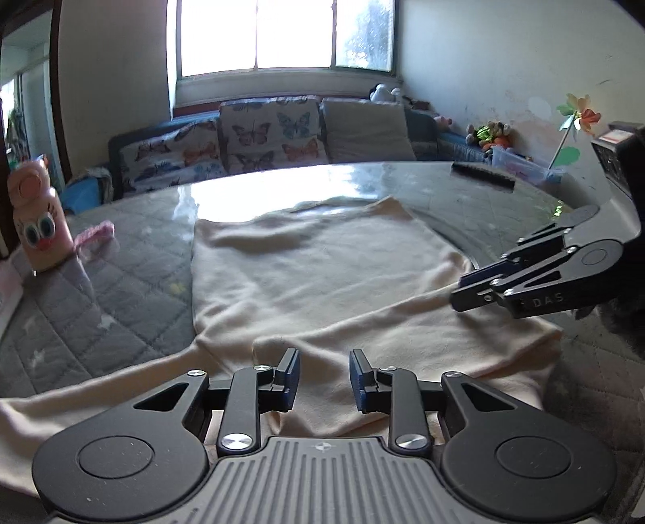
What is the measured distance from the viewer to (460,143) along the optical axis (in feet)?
5.69

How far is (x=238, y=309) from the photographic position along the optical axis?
0.743 ft

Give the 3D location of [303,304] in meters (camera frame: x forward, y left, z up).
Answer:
(0.243, 0.018, -0.018)

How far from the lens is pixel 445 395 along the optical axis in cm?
8.5

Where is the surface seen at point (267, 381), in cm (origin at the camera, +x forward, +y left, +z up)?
(10.0, 2.1, -3.5)

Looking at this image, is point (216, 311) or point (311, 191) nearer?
point (216, 311)

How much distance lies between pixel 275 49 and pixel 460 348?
8.821ft

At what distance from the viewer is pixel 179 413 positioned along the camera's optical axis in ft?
0.22

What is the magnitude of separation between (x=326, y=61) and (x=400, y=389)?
283.7 cm

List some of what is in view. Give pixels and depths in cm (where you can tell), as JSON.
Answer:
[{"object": "sofa", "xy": [262, 136], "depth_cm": 149.1}, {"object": "pink cartoon bottle", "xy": [37, 218]}, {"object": "round table", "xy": [120, 279], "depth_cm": 26.0}, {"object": "black remote", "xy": [483, 177], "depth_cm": 57.2}]

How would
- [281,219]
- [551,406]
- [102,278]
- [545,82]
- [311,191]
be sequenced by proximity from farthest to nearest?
[545,82], [311,191], [281,219], [102,278], [551,406]

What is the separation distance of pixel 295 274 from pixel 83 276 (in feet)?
0.82

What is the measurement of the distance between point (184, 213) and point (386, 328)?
323 millimetres

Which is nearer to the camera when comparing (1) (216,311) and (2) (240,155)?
(1) (216,311)

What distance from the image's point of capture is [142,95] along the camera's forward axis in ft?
4.37

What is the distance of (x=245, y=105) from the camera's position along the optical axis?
1.42 meters

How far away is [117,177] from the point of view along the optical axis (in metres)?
1.33

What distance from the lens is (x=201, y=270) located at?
0.27 m
